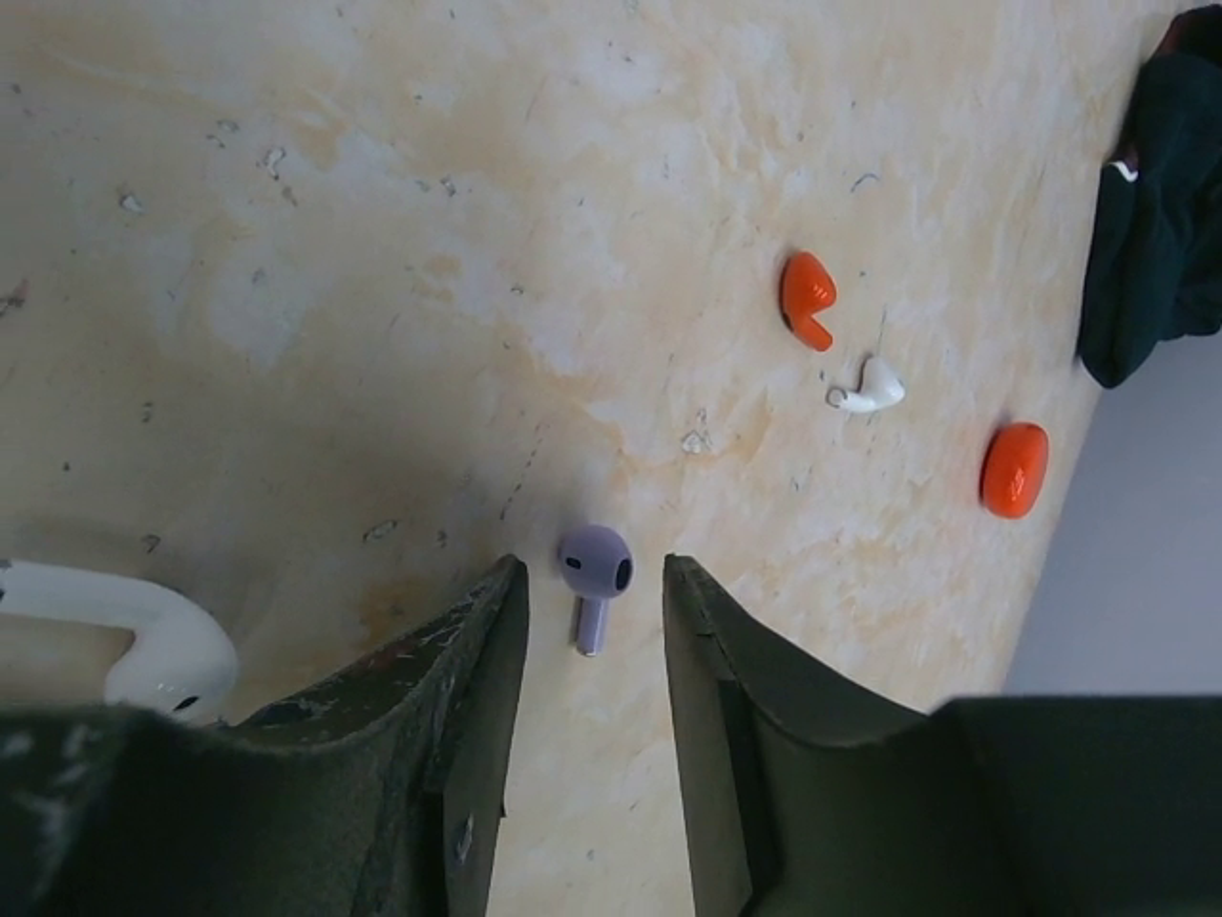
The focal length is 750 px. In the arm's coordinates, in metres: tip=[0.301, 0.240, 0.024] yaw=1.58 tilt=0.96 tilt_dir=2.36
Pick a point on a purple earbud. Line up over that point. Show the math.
Purple earbud: at (596, 558)
Spot straight below the gripper: (552, 550)
Gap right in the image ≈ 0.006 m
Gap up in the image ≈ -0.002 m
Image right, in the arm's axes = (cos(yaw), sin(yaw)) = (cos(1.58), sin(1.58)) = (-0.009, 1.000)
Image up, in the arm's axes = (-sin(yaw), cos(yaw)) = (-1.000, -0.009)
Move = gap right · image right + gap up · image up = 0.006 · (-0.009, 1.000) + (-0.002) · (-1.000, -0.009) = (0.002, 0.006) m
Target = tip + move = (0.301, 0.240) + (0.002, 0.006) = (0.303, 0.246) m
Length of the move = √(0.002² + 0.006²) = 0.006 m
Lined up before moving (within 0.02 m)? 0.006 < 0.02, so yes
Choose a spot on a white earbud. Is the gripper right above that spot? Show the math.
White earbud: at (881, 390)
Spot straight below the gripper: (552, 550)
Gap right in the image ≈ 0.134 m
Gap up in the image ≈ 0.020 m
Image right, in the arm's axes = (cos(yaw), sin(yaw)) = (cos(1.58), sin(1.58)) = (-0.009, 1.000)
Image up, in the arm's axes = (-sin(yaw), cos(yaw)) = (-1.000, -0.009)
Move = gap right · image right + gap up · image up = 0.134 · (-0.009, 1.000) + 0.020 · (-1.000, -0.009) = (-0.021, 0.134) m
Target = tip + move = (0.301, 0.240) + (-0.021, 0.134) = (0.280, 0.374) m
Length of the move = √((-0.021)² + 0.134²) = 0.136 m
Lined up (within 0.02 m)? 0.136 ≥ 0.02, so no
